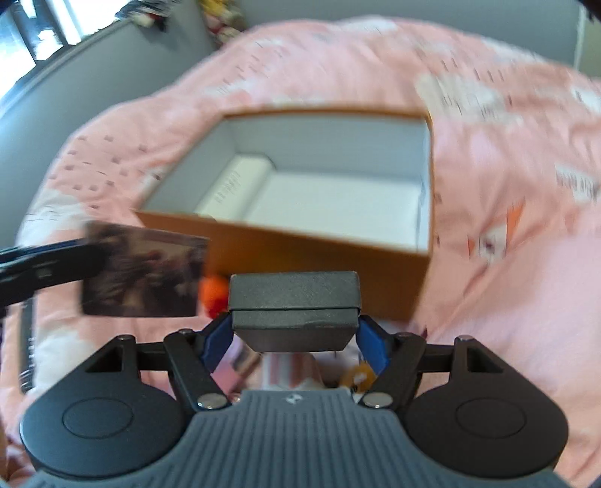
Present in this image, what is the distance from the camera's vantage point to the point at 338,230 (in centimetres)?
35.4

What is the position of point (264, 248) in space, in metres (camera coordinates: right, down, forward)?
(-0.025, -0.003, 0.233)

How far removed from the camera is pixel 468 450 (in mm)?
36

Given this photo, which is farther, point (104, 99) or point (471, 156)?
point (104, 99)

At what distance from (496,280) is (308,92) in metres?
0.419

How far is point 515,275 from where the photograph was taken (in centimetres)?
20.1

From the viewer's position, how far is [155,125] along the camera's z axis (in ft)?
1.685

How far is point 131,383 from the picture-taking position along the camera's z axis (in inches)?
2.23

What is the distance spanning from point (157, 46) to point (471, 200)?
190.4 centimetres

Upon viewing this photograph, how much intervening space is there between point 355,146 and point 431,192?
0.178 m

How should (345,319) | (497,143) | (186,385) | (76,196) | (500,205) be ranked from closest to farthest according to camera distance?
(186,385) < (345,319) < (500,205) < (497,143) < (76,196)

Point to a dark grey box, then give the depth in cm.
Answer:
(293, 297), 13.8 cm

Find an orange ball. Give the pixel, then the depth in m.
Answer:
[214,289], 0.298 m

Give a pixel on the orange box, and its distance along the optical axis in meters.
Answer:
(319, 255), 0.213 meters

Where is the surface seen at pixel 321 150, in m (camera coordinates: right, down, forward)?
(0.038, -0.148, 0.387)

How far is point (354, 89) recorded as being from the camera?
0.412 m

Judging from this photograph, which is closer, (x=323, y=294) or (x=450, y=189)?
(x=323, y=294)

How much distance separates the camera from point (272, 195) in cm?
41.5

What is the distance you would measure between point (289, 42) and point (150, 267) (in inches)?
37.39

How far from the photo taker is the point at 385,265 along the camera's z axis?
194 mm
